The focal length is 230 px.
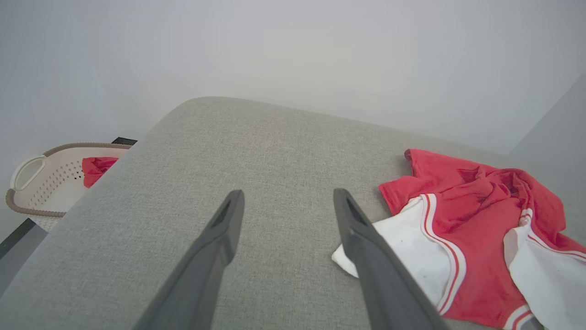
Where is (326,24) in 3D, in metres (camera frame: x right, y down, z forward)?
(0.080, -0.338, 0.547)

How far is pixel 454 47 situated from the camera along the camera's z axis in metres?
0.563

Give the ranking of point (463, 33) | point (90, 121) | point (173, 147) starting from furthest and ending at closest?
point (90, 121)
point (463, 33)
point (173, 147)

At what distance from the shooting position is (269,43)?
1.914 ft

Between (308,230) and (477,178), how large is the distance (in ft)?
0.816

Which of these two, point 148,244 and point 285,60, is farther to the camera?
point 285,60

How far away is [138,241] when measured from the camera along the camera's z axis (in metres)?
0.233

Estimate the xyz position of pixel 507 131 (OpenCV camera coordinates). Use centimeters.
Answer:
(71.6, -9.1, 70.8)

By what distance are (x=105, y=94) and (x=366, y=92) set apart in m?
0.845

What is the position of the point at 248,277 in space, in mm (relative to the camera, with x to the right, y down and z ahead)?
(-45, 119, 216)

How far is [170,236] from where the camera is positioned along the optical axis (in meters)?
0.239

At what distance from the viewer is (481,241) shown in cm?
22.8

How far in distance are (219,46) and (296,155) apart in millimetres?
437

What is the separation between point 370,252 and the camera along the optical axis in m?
0.070

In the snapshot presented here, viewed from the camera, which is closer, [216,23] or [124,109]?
[216,23]

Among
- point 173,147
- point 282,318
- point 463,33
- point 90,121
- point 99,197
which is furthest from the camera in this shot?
point 90,121

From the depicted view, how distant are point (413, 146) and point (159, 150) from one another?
44.0cm

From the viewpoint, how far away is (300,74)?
2.071 ft

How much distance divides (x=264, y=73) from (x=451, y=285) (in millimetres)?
612

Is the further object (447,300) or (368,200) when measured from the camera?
(368,200)

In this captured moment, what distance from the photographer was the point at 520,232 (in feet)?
0.798

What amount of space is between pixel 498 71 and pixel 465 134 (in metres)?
0.208

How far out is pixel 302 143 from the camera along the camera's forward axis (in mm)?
380
